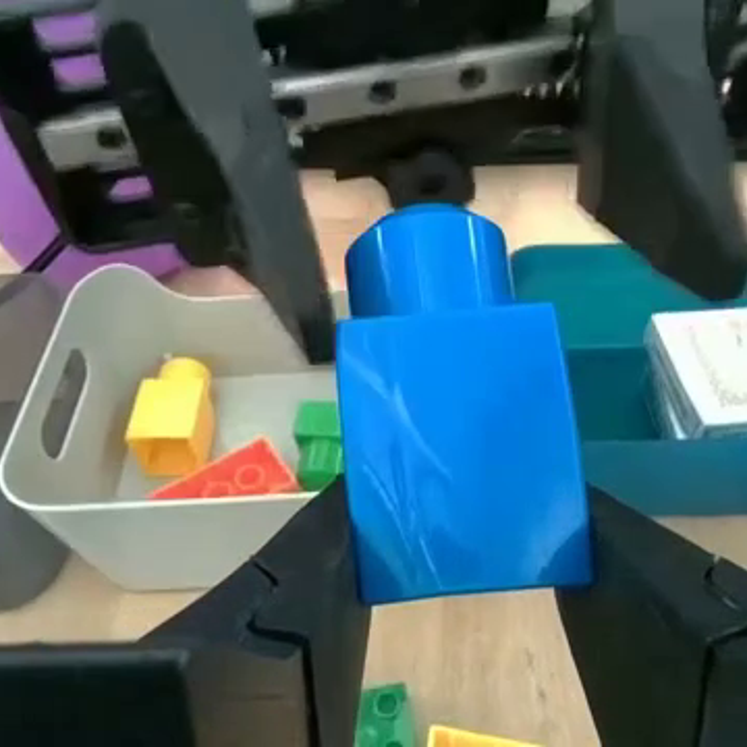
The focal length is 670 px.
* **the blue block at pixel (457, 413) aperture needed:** 0.031 m.
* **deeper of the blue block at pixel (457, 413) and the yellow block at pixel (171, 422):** The yellow block.
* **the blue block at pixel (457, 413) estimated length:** 0.054 m.
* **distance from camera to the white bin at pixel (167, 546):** 0.257 m.
